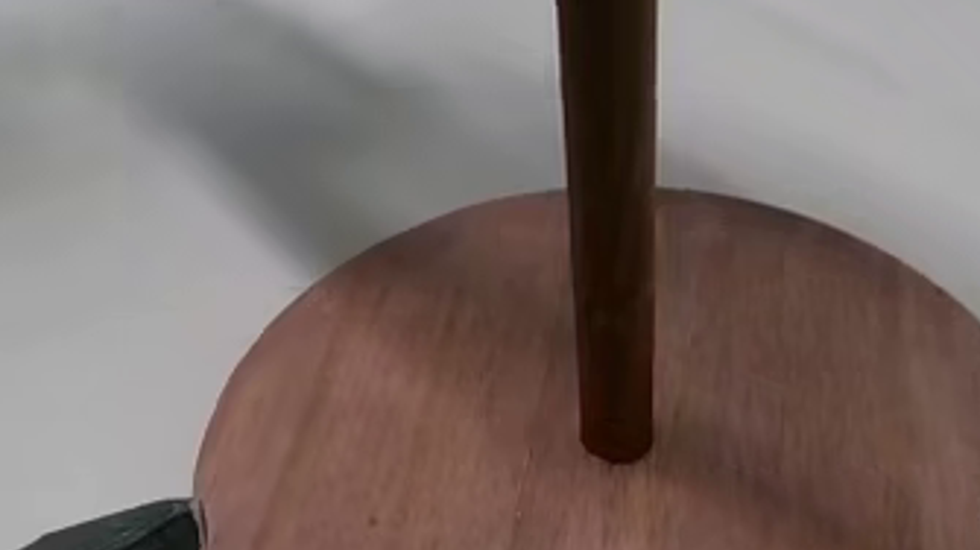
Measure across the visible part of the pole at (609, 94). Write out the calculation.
Physical size: about 1.1 cm
Endpoints: (563, 94), (653, 95)
Size in the image = sqrt((653 - 563)^2 + (95 - 94)^2) = 90 px
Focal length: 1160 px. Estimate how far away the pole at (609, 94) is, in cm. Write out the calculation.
Depth = focal length * physical size / size in the image = 1160 * 1.1 / 90 = 14.2 cm
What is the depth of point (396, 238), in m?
0.222
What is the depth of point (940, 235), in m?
0.221
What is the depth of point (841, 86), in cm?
26.0
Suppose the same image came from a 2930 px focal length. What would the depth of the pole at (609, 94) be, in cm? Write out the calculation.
Depth = focal length * physical size / size in the image = 2930 * 1.1 / 90 = 35.8 cm
